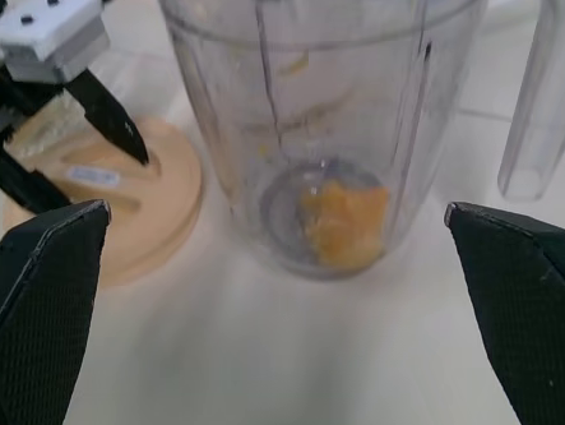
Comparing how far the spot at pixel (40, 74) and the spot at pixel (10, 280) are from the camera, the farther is the spot at pixel (40, 74).
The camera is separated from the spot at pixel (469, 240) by 9.7cm.
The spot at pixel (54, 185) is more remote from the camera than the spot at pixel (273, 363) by 4.9cm.
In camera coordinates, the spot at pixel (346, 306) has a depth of 27.0cm.
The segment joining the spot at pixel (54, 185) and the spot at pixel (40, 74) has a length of 10.2cm.
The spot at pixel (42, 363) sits 6.7cm from the camera.
